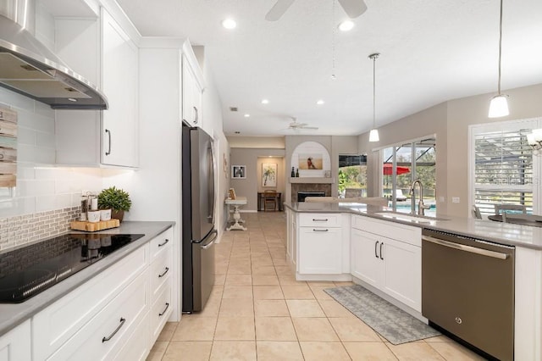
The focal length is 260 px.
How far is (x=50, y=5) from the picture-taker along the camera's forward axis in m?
1.55

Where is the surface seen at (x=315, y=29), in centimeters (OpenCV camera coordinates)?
(46, -158, 276)

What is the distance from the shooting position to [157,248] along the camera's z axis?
1905 mm

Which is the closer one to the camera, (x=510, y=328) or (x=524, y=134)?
(x=510, y=328)

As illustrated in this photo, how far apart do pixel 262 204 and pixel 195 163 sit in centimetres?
847

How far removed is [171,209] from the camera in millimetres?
2268

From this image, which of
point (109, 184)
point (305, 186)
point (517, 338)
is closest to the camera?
point (517, 338)

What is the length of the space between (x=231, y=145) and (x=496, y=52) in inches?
322

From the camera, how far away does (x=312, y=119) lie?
23.5 feet

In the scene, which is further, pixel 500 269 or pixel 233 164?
pixel 233 164

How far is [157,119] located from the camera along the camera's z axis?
7.46ft

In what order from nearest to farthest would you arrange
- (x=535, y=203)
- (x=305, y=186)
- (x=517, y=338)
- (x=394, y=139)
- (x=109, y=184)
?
1. (x=517, y=338)
2. (x=109, y=184)
3. (x=535, y=203)
4. (x=394, y=139)
5. (x=305, y=186)

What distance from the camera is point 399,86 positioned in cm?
441

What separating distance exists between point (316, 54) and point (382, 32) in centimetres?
81

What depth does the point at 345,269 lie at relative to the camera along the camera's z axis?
10.4 ft

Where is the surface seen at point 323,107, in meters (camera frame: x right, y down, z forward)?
(1.18, -1.63, 5.87)

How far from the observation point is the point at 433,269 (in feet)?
6.89

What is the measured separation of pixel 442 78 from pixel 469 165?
1835 millimetres

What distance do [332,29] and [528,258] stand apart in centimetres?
251

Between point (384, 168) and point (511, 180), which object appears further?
point (384, 168)

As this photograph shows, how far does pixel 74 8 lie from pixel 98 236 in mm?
1391

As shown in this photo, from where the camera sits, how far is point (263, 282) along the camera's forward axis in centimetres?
318

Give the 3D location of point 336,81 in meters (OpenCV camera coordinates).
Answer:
(1.06, -1.60, 4.28)
